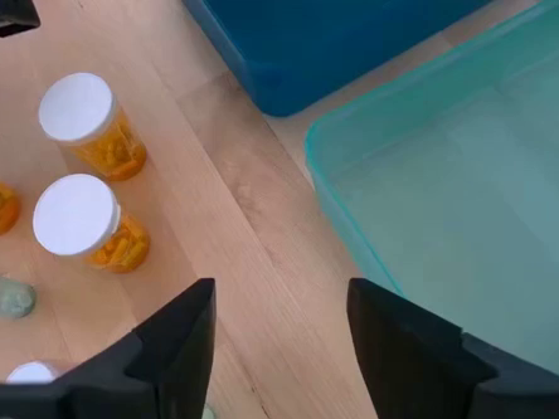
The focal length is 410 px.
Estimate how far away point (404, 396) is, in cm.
7.6
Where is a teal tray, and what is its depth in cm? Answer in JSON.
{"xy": [477, 164], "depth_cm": 25.1}
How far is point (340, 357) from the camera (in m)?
0.227
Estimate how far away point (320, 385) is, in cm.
22.4
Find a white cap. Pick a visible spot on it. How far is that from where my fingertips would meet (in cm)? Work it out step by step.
Where the fingertips would meet: pixel (281, 297), depth: about 10.9 cm
White cap: pixel (78, 212), depth: about 20.2 cm
Ahead = object depth - fingertip depth = 20.2 - 10.9 = 9.3 cm
Right of the fingertips: about -9.2 cm
Down from the fingertips: about -2.6 cm
Distance = sqrt(ahead^2 + right^2 + down^2) = sqrt(9.3^2 + (-9.2)^2 + (-2.6)^2) = 13.3 cm
